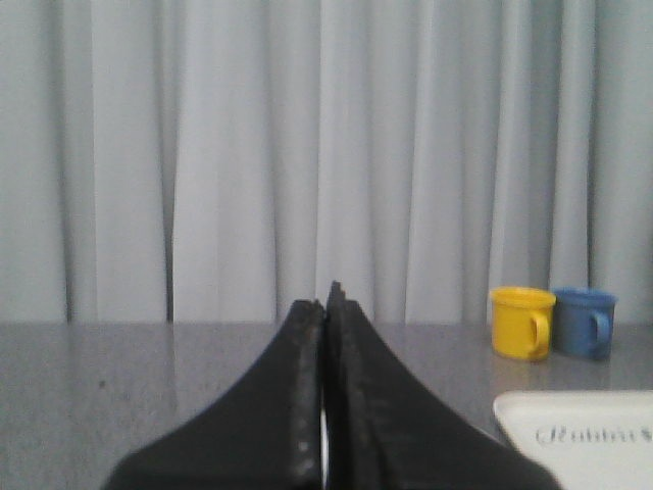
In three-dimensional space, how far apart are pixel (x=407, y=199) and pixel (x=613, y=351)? 32.4 cm
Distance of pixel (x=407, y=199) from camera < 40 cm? nope
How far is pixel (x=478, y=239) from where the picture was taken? 74.0 cm
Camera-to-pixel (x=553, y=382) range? 53.7 cm
